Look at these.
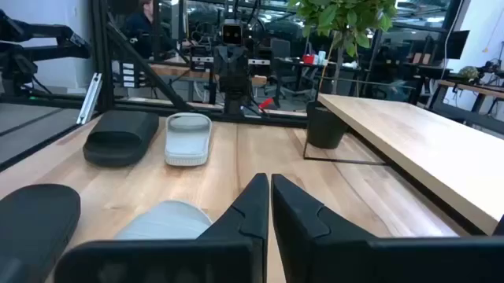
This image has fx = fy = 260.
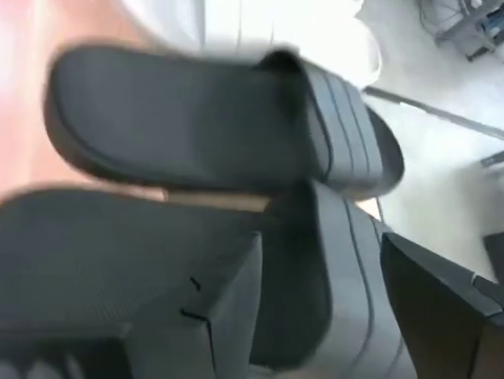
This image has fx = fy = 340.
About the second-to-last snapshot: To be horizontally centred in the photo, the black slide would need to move right.
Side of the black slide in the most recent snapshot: left.
